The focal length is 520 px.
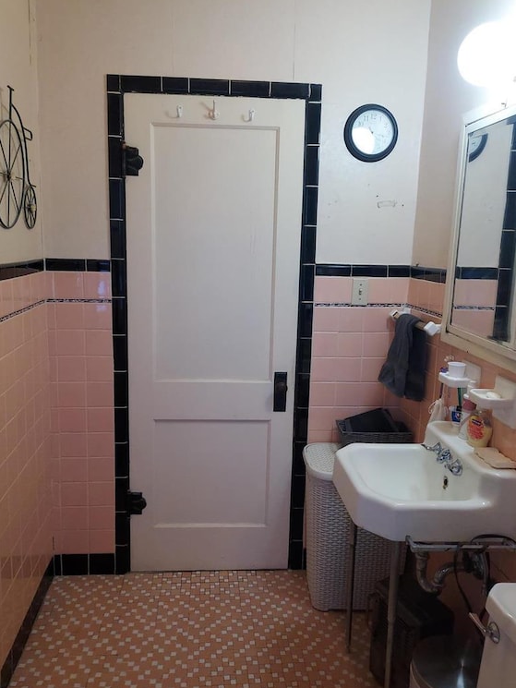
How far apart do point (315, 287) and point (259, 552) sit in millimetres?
1229

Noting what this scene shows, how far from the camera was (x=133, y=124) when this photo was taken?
6.59 ft

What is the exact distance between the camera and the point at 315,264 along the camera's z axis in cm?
217

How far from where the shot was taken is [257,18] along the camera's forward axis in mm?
1985

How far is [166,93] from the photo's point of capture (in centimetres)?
200

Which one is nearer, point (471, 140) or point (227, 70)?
point (471, 140)

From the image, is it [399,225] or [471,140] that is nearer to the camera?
[471,140]

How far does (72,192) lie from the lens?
2.04 meters

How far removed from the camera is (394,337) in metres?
2.14

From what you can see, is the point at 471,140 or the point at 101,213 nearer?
the point at 471,140

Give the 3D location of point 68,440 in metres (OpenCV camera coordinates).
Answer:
(-0.81, 0.42, 2.21)

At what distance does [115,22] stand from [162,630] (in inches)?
92.1

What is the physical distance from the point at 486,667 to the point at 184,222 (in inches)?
68.1

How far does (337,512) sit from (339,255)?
3.44ft

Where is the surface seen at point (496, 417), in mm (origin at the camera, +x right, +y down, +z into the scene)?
(715, 221, 1565)

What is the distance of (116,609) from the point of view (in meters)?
2.11

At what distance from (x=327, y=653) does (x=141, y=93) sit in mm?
2232

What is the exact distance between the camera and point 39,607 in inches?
82.1

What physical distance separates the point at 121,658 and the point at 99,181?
1789mm

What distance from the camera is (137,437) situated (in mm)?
2235

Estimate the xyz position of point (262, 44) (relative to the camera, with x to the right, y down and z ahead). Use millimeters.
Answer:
(18, -1177, 2005)
